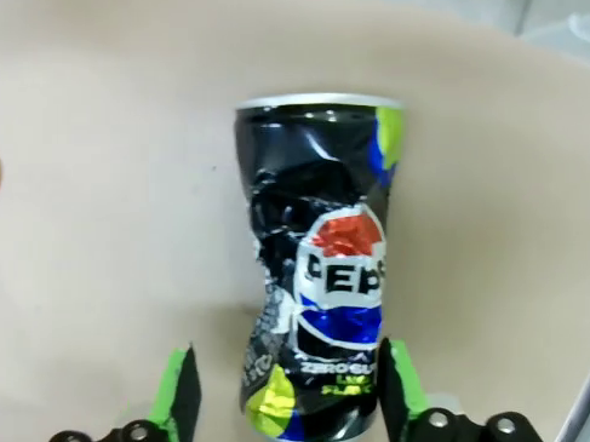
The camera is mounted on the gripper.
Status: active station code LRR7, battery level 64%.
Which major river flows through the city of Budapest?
The Danube flows through Budapest.

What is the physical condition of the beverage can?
Crushed and dented

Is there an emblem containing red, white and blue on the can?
Yes, there is.

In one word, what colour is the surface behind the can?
Beige

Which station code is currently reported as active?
The active station code is LRR7.

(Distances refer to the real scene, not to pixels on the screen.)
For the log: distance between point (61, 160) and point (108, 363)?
Roughly 9.3 cm.

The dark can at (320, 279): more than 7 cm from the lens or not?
Yes

